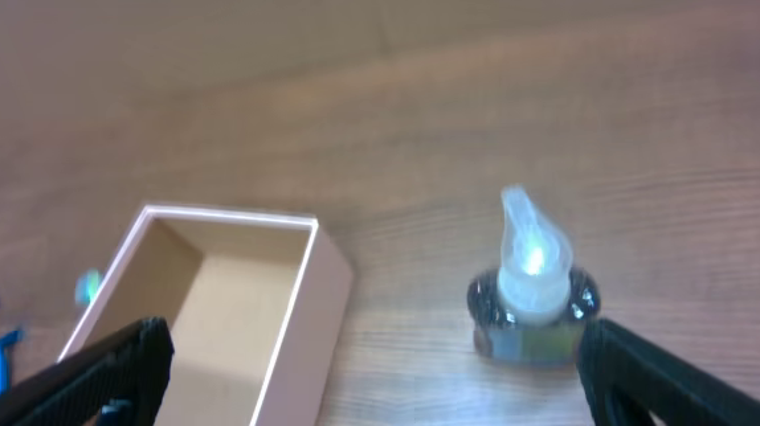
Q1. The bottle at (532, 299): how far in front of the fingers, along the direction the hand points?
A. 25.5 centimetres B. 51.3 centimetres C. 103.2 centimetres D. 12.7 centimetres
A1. D

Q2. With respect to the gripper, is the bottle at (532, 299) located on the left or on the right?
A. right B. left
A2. A

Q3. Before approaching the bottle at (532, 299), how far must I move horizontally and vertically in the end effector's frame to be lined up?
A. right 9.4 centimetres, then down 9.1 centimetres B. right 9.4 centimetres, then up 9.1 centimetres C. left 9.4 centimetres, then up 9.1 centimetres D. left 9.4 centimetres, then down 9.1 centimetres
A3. A

